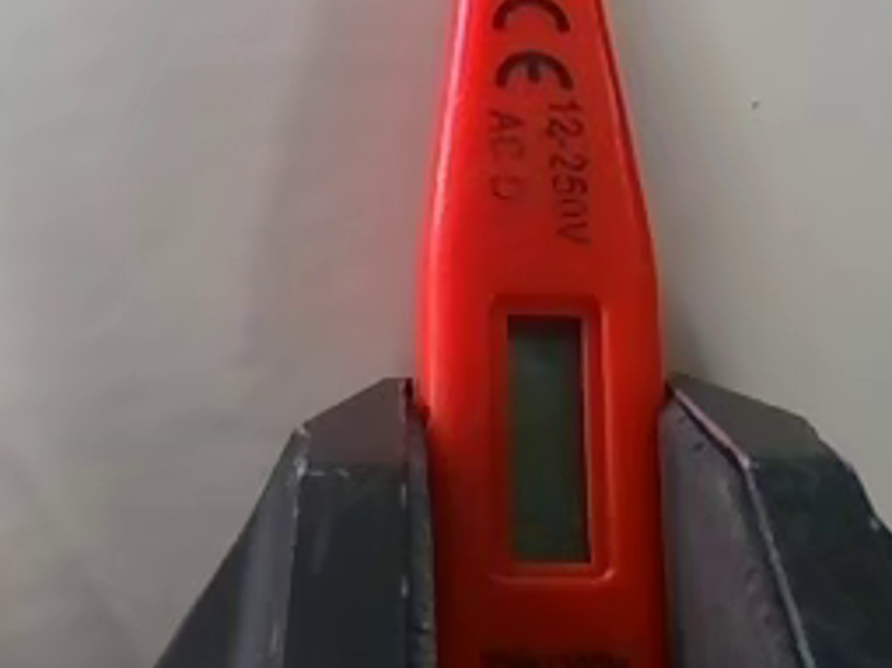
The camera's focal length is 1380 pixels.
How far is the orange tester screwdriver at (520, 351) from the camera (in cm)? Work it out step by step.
Real size ≈ 1.6 cm
Edges: (417, 355), (658, 348)
Apparent size = √((658 - 417)² + (355 - 348)²) = 241 px
Distance from the camera = focal length · real size / apparent size = 1380 · 1.6 / 241 = 9.2 cm
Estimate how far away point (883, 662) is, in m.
0.065
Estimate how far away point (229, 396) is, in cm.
10.1
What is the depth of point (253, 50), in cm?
10.4
